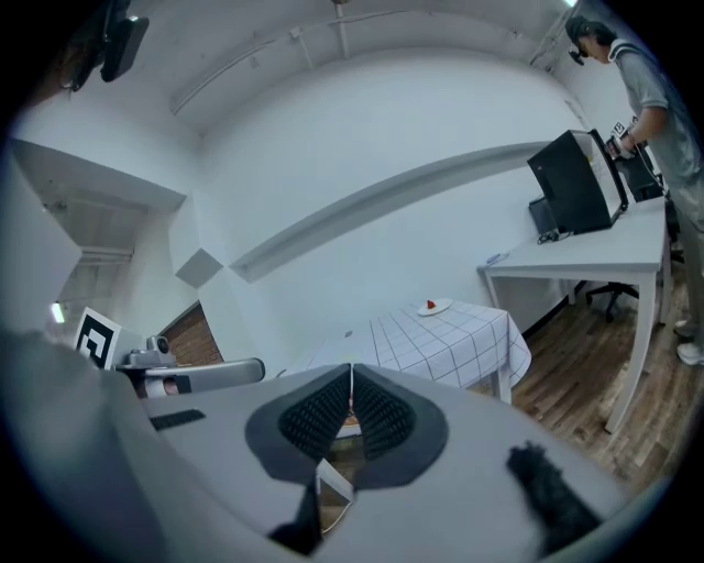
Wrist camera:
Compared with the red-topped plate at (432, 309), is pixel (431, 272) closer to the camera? No.
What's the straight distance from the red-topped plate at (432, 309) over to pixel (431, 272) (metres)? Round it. Approximately 0.40 m.
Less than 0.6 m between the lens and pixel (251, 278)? No.
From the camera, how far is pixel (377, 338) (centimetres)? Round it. Close to 63 cm.
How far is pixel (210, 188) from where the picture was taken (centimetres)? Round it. 97 cm or so.
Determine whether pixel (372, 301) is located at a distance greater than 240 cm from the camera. No.
